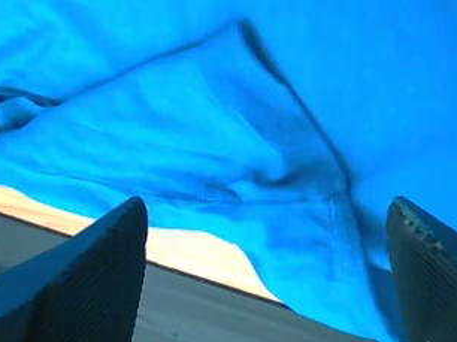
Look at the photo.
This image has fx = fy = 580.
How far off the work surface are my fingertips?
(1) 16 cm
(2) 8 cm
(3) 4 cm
2

